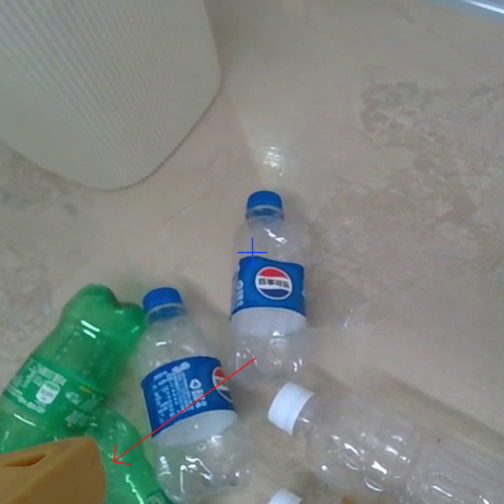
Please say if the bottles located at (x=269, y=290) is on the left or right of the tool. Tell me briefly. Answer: Left, I think.
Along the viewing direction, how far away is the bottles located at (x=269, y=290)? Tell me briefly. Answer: Roughly 13.4 in.
